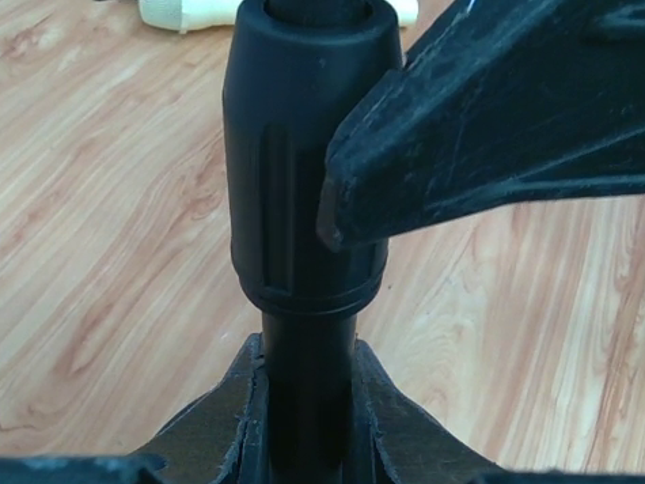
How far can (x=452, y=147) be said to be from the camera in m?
0.067

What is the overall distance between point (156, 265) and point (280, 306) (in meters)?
0.290

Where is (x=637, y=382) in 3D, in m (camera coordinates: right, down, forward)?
(0.210, 0.094, 0.385)

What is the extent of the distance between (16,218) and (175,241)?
0.099m

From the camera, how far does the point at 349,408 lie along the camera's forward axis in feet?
0.358

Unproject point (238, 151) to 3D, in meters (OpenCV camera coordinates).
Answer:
(-0.011, -0.012, 0.079)

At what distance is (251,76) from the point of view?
72 mm

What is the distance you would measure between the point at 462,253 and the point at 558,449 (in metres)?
0.143

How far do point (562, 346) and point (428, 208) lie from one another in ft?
1.173

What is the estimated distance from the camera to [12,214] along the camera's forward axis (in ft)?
1.204

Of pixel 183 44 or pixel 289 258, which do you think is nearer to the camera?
pixel 289 258

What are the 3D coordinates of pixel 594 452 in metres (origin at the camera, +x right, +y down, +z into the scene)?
(0.166, 0.129, 0.352)

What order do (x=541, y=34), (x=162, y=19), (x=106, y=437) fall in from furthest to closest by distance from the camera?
(x=162, y=19)
(x=106, y=437)
(x=541, y=34)

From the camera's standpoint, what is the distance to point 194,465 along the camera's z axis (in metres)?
0.070

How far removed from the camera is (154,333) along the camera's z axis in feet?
1.119

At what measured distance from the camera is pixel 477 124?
6.7 centimetres

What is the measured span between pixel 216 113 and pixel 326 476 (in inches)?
14.52

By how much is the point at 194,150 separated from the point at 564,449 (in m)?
0.314

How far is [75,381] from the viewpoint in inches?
12.51

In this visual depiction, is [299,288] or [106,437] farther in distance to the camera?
[106,437]

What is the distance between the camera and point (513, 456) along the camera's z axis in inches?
13.42

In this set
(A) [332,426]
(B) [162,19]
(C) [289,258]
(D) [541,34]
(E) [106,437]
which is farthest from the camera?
(B) [162,19]

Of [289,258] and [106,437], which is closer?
[289,258]
